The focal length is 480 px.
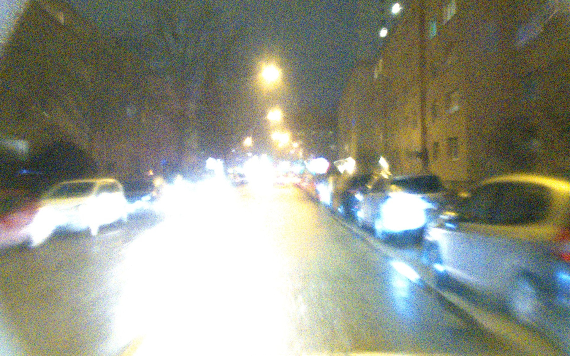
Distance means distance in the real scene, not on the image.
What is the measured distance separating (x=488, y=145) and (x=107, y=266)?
24.2 metres

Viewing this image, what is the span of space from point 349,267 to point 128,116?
66.1ft

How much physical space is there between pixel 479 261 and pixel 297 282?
2.62 metres

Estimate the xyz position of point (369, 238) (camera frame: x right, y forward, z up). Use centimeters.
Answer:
(182, 1093, -138)

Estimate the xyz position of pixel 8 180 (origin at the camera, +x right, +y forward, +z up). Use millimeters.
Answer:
(-11527, 19628, -207)

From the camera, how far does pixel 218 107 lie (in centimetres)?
5092

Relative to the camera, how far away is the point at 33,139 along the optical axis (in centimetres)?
3590

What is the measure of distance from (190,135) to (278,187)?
11.2 meters

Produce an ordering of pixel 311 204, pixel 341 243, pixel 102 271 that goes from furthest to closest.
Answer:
pixel 311 204 → pixel 341 243 → pixel 102 271

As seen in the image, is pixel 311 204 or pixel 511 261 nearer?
pixel 511 261

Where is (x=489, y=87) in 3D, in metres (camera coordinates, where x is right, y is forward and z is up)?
(11.23, 27.00, 4.73)

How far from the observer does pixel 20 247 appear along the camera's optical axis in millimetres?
9481

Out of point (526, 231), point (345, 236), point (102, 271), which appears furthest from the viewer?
point (345, 236)

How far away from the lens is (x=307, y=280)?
7093 millimetres

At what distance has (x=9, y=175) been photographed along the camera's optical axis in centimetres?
2364

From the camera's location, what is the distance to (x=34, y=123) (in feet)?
118

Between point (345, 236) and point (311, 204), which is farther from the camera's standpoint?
point (311, 204)

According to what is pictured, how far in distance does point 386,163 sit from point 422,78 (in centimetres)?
759

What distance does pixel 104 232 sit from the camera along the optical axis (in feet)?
42.8

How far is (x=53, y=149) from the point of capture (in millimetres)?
29349

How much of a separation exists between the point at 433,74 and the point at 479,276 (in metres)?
31.0

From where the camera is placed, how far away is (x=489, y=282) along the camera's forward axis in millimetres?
5259

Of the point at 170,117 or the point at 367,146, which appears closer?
the point at 170,117
